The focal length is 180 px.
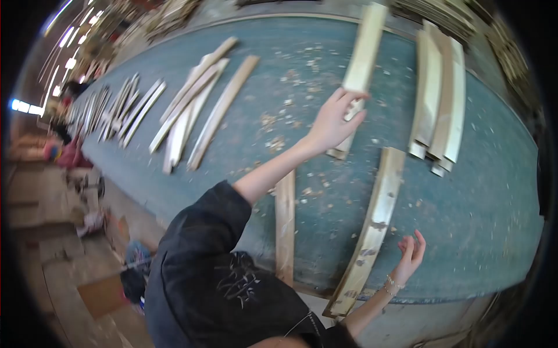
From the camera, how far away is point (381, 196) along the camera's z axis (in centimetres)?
34.3

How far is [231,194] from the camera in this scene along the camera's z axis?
28.3 cm

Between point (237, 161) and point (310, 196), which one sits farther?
point (237, 161)

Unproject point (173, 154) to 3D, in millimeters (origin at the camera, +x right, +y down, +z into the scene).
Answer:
(-374, -74, 551)

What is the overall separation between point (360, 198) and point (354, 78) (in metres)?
0.292

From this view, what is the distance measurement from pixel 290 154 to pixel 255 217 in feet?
0.843

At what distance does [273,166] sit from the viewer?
0.302m

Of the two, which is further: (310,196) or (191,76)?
(191,76)

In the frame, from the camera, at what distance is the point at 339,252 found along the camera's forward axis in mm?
424

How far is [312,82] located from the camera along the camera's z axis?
44.4 centimetres

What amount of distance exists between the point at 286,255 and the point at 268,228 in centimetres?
9.2

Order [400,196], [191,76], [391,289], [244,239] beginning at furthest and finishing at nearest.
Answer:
[191,76]
[244,239]
[400,196]
[391,289]

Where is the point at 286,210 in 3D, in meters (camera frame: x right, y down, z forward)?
(0.019, 0.086, 0.432)

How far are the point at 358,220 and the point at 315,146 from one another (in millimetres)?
258

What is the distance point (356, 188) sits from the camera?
1.380 feet

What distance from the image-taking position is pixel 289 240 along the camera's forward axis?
420 mm

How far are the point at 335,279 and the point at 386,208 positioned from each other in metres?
0.230

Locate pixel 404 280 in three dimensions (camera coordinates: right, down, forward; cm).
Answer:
(25.3, 21.1, 24.7)

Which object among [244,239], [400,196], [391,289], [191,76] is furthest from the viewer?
[191,76]

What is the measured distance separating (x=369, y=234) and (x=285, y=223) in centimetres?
20.4

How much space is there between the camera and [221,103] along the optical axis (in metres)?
0.511

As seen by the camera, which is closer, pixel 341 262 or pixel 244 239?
pixel 341 262

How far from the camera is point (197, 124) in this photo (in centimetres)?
54.3
